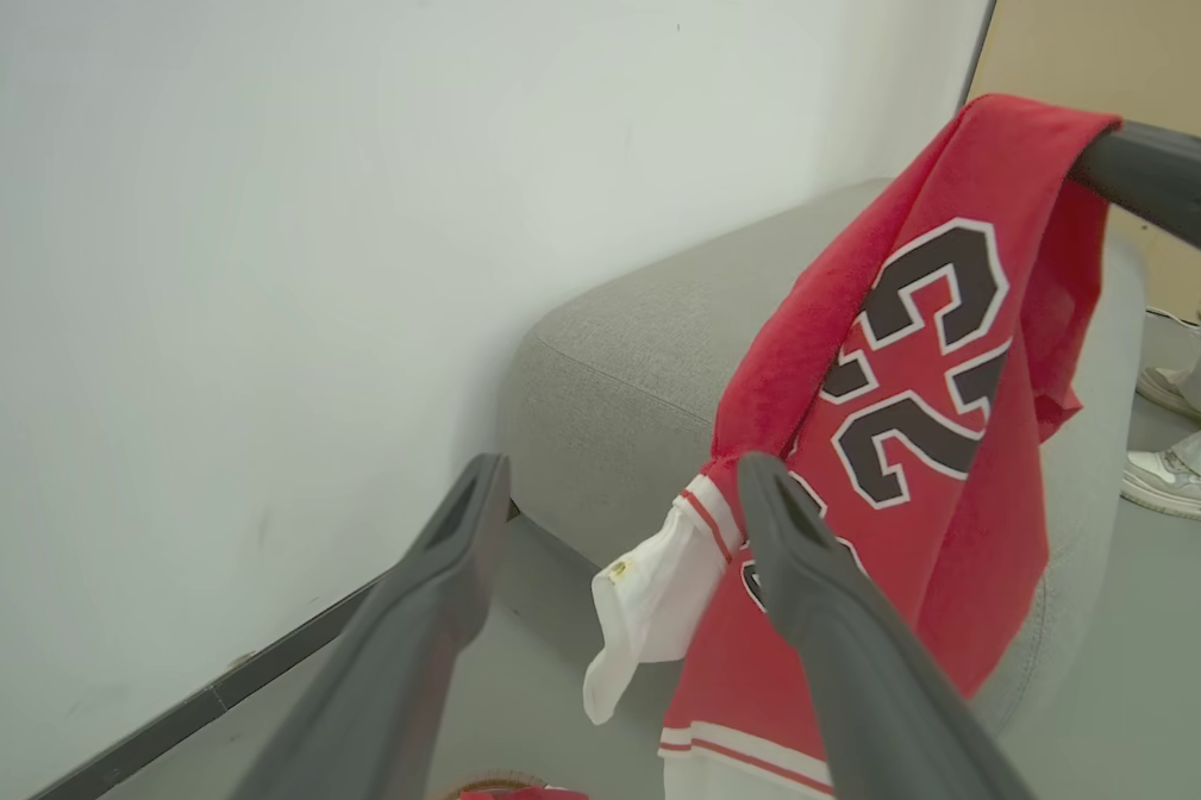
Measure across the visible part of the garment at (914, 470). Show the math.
Real size ~ 14.0 cm
Endpoints: (744, 357), (1045, 558)
Size in the image = sqrt((1045 - 744)**2 + (558 - 357)**2) = 362 px
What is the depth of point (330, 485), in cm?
58.4
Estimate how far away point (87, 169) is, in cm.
34.9
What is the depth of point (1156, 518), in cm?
91.2
